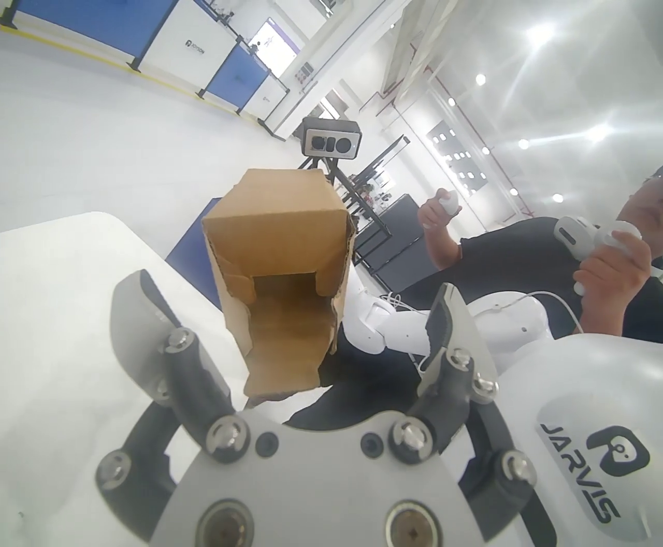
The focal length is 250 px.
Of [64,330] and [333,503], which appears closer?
[333,503]

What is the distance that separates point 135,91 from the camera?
2.527 meters

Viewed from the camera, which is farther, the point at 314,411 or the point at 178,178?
the point at 178,178

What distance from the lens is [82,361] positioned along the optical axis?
0.399 m

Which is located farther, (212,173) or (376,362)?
(212,173)

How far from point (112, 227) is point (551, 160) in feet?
22.398

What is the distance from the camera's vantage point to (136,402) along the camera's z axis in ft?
1.398

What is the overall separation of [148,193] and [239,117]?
4.288 metres

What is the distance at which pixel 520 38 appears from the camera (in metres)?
3.370

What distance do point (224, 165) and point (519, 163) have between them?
6388 millimetres

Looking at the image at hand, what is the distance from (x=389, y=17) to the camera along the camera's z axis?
14.799ft

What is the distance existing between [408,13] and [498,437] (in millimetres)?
7115

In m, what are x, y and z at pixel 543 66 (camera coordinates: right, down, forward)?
(3.415, -3.191, 3.399)

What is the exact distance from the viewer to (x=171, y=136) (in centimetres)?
255.1

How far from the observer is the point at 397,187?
20.623 ft

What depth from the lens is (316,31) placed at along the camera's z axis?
17.244ft

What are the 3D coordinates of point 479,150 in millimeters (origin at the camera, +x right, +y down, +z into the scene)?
(3985, -3094, 6066)

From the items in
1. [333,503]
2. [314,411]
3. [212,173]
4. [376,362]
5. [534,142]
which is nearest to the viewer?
[333,503]

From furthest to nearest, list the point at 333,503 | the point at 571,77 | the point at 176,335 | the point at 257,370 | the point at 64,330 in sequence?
the point at 571,77 → the point at 64,330 → the point at 257,370 → the point at 176,335 → the point at 333,503

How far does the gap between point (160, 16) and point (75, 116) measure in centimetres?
196.9

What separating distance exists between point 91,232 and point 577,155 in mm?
6445

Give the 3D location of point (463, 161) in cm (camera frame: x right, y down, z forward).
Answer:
(365.5, -287.9, 624.5)

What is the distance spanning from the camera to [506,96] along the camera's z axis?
444.6 cm
